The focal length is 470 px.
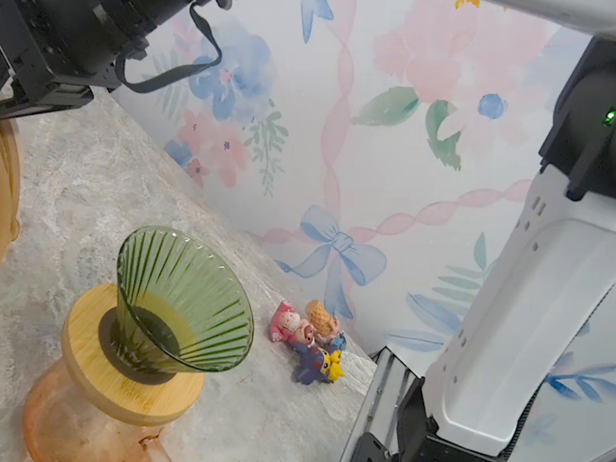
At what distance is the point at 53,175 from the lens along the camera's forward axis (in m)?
0.513

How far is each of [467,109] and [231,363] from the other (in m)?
0.510

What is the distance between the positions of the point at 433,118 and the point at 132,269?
50.4cm

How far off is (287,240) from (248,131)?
0.176m

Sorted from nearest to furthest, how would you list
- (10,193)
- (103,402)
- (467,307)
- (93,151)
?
(103,402) < (10,193) < (93,151) < (467,307)

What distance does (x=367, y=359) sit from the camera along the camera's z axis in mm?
691

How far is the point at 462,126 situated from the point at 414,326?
0.275 metres

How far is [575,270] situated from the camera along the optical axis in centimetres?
31.6

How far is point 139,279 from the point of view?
0.936 feet

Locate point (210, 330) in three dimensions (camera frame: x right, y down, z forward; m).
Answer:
(-0.066, 0.062, 0.301)

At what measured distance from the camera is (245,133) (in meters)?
0.760

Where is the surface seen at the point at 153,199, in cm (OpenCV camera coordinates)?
(-21.5, -4.0, 61.5)

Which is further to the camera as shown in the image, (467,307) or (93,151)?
(467,307)

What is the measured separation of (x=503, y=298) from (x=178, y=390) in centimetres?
22.4

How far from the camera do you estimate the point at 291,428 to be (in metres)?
0.485

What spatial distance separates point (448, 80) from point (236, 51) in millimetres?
313

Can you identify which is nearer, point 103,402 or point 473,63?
point 103,402

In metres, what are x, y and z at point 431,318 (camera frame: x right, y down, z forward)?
(0.173, 0.123, 0.728)

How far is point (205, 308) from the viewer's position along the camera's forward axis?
308 mm

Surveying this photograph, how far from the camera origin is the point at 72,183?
0.527 metres

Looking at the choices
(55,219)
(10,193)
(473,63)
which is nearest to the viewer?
(10,193)

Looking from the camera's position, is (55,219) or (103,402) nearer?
(103,402)

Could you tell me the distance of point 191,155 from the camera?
80.0 centimetres
